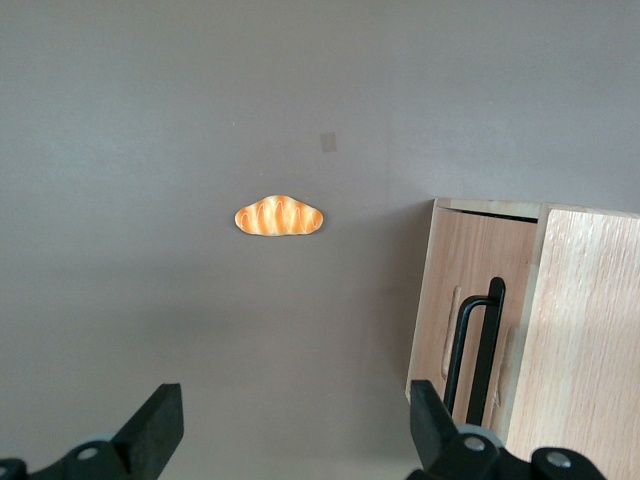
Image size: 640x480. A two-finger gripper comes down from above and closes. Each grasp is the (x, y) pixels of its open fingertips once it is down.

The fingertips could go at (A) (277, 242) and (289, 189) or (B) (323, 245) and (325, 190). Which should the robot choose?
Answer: A

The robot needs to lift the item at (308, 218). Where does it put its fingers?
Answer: [[279, 190], [280, 240]]

